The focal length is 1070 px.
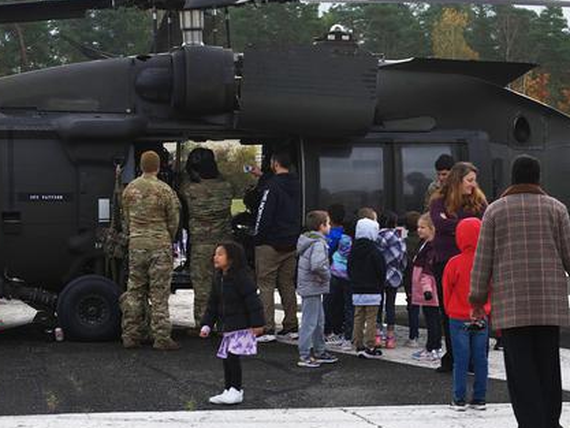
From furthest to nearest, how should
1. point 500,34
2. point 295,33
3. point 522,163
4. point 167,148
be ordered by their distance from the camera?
point 500,34, point 295,33, point 167,148, point 522,163

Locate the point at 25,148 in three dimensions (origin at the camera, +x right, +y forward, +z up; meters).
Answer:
(-2.56, 10.47, 0.65)

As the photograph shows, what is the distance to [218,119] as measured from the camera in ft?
35.5

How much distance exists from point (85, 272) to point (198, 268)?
4.11ft

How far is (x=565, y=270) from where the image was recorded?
6778mm

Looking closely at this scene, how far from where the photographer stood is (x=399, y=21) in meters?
78.6

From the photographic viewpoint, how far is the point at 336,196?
11.0 metres

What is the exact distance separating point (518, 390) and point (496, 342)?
4117 millimetres

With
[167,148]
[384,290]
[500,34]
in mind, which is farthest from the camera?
[500,34]

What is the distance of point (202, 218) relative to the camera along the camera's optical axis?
34.2ft

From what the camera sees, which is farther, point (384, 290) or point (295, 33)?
point (295, 33)

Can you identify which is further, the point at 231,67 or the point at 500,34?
the point at 500,34

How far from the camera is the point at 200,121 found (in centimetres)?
1081

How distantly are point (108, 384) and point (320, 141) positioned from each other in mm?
3822

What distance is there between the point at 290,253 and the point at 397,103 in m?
2.18

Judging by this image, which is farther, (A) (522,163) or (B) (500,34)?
(B) (500,34)

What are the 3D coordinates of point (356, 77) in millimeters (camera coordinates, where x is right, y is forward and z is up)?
(719, 10863, 1385)

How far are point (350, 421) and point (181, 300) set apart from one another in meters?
7.16

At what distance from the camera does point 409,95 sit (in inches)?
450

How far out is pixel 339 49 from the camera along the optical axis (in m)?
10.9

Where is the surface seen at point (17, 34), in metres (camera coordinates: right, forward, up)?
(-15.46, 61.31, 10.33)

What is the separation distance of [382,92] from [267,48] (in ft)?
4.61

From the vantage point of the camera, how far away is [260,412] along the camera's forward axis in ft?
24.9
